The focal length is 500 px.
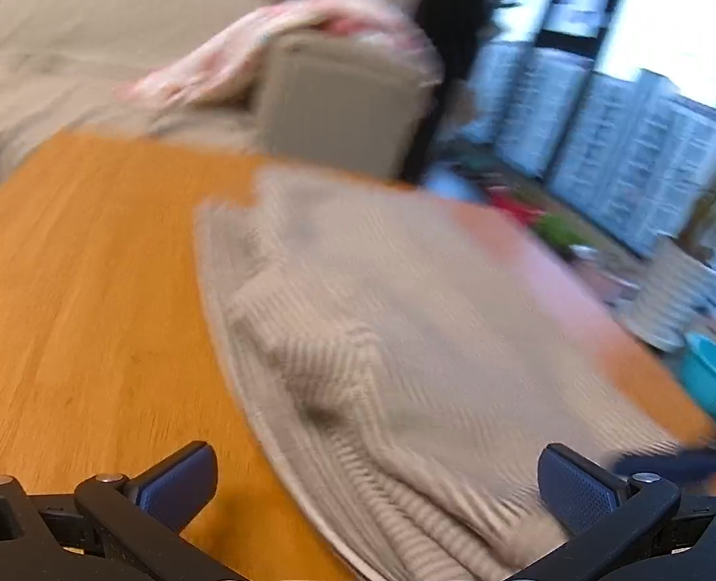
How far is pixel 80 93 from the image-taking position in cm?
81.7

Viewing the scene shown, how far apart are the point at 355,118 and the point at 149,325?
0.629 meters

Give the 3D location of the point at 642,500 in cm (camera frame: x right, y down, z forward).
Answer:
(5.2, 3.8, 7.6)

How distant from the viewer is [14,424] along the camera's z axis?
0.511 ft

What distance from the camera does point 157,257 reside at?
28.8 cm

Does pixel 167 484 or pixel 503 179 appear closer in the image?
pixel 167 484

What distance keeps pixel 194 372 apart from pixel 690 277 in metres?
1.892

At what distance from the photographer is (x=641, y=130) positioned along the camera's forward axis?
7.654 ft

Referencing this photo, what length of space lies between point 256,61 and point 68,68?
600 millimetres

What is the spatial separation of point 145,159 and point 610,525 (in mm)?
453

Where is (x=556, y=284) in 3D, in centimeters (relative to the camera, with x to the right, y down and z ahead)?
(19.3, -0.7, 46.7)

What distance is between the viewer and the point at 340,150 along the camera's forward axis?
805 mm

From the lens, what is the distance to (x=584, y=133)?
8.911 ft

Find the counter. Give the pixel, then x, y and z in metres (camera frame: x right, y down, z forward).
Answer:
[38, 298], at (-0.163, 0.001, 0.221)

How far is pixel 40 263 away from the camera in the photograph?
244 mm

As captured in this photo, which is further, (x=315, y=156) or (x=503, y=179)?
(x=503, y=179)

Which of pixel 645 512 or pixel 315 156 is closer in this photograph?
pixel 645 512

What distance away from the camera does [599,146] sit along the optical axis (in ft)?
8.564
